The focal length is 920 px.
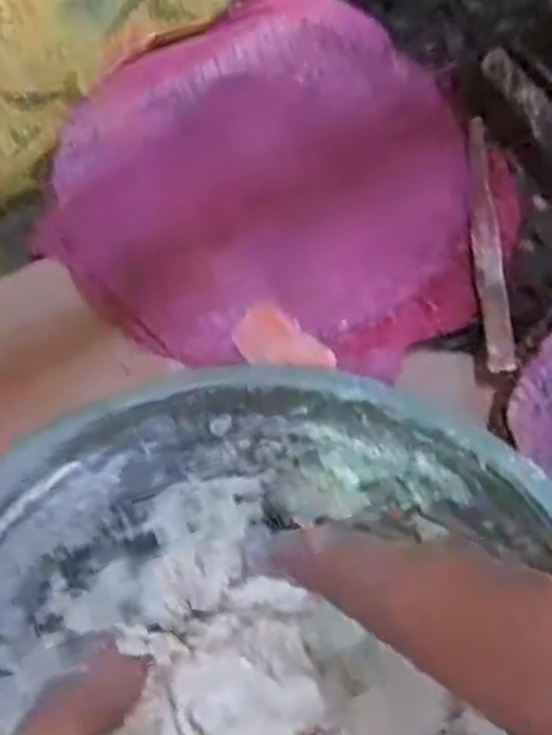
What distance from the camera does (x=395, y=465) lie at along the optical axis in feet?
1.915

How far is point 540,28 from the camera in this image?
863 mm

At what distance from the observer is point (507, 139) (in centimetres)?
86.2

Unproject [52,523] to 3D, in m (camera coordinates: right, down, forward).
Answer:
(-0.140, 0.098, 0.570)

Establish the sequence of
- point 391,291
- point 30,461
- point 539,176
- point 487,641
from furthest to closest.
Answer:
point 539,176, point 391,291, point 30,461, point 487,641

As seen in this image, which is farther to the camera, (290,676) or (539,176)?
(539,176)

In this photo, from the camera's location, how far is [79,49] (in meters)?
0.771

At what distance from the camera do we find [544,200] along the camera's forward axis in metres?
0.831

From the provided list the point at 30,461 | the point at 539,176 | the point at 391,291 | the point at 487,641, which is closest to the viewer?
the point at 487,641

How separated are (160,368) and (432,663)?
0.380m

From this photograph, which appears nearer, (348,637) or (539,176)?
(348,637)

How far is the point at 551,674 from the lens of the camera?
393mm

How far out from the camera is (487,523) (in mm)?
559

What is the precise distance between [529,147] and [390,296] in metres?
0.212

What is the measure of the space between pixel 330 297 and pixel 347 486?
20.0 cm

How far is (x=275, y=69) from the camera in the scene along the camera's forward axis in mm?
873

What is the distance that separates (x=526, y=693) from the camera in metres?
0.402

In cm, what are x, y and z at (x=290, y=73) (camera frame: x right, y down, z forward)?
(1.3, -27.0, 87.7)

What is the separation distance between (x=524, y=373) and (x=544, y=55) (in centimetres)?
31.6

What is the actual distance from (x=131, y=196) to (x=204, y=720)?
1.427 feet

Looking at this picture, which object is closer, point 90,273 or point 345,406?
point 345,406

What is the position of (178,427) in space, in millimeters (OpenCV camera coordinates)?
(-61, 38, 575)

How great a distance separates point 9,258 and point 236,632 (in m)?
0.509
